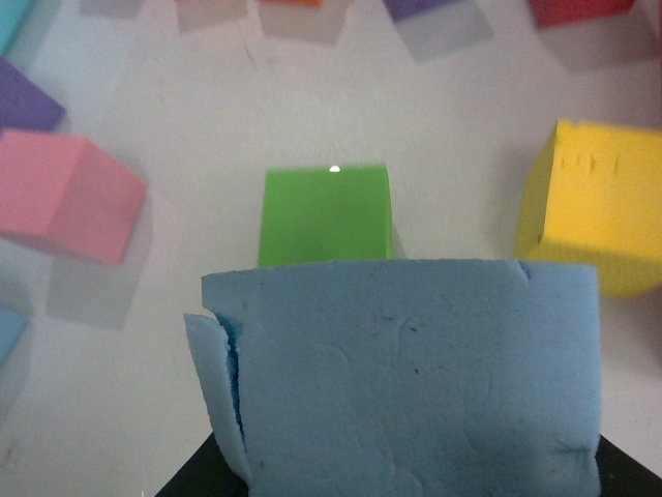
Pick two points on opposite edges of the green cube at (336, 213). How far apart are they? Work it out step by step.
True span ~ 6.2 cm
Endpoints: (262, 218), (391, 210)
Span in pixels = sqrt((391 - 262)**2 + (218 - 210)**2) = 129 px
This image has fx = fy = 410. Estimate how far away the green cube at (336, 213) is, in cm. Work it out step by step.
Depth = focal length * true span / span in pixels = 410 * 6.2 / 129 = 19.7 cm
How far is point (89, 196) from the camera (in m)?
0.244
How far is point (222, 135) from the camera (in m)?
0.300
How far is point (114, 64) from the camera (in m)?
0.342
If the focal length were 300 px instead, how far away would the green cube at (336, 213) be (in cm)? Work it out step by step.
Depth = focal length * true span / span in pixels = 300 * 6.2 / 129 = 14.4 cm
